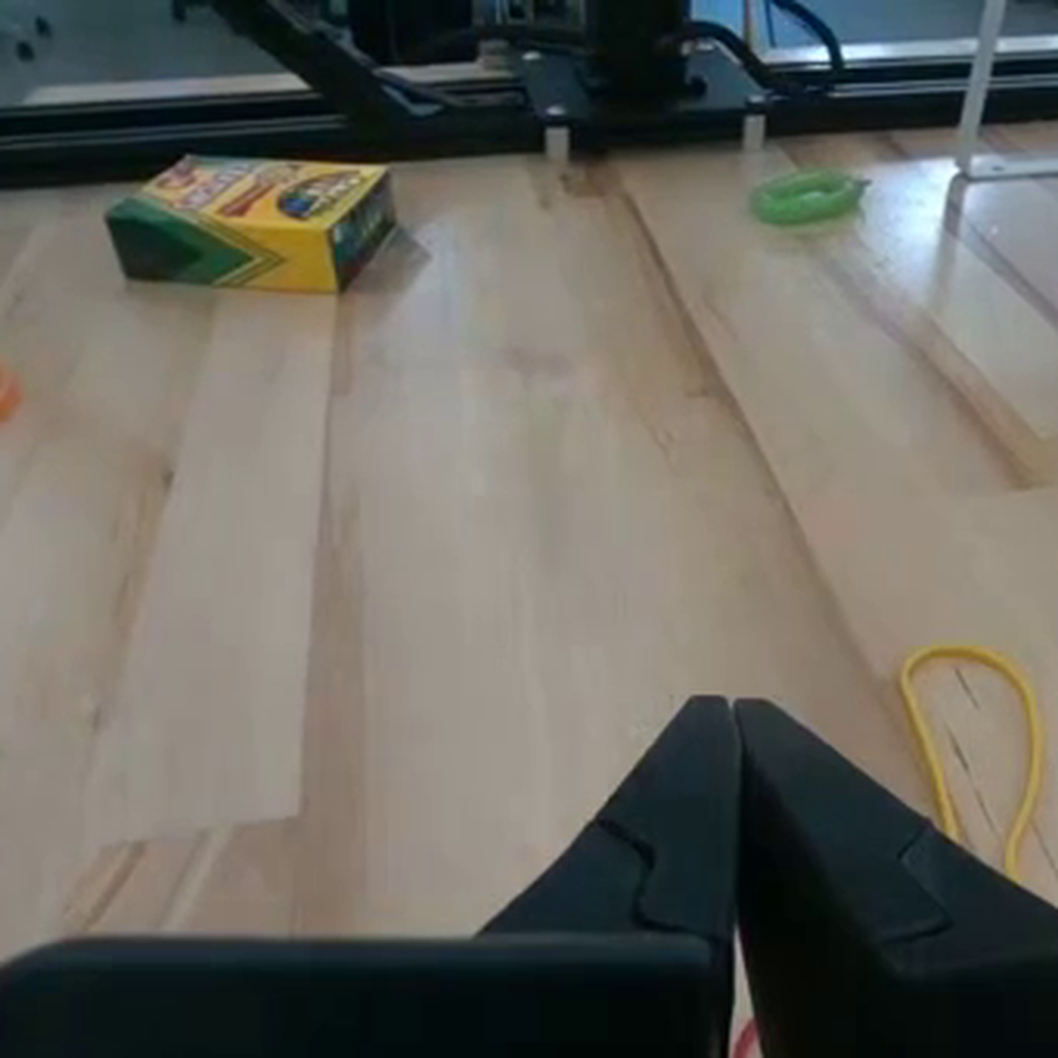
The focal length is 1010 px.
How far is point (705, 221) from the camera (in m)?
0.47
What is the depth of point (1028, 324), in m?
0.39
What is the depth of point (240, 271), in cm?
41.0
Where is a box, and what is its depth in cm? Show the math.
Location: (240, 221)
Opposite edges: (110, 216), (389, 231)
Apparent span = √((389 - 110)² + (231 - 216)²) = 279 px
Actual span ≈ 11.1 cm
Distance from the camera = focal length × actual span / apparent span = 1010 × 11.1 / 279 = 40.2 cm
